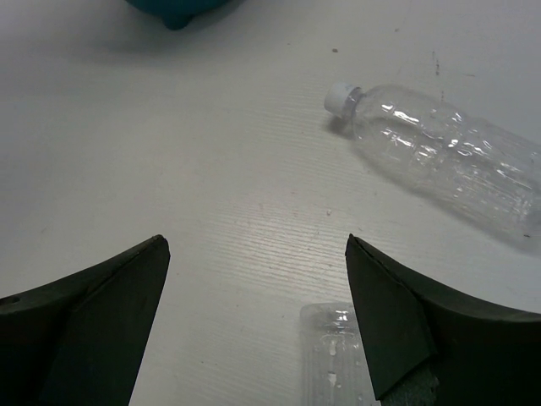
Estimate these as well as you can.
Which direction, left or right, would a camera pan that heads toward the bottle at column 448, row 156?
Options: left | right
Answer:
right
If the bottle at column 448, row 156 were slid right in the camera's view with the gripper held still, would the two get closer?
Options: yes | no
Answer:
no
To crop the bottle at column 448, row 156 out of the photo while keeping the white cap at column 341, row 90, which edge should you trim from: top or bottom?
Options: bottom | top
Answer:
bottom
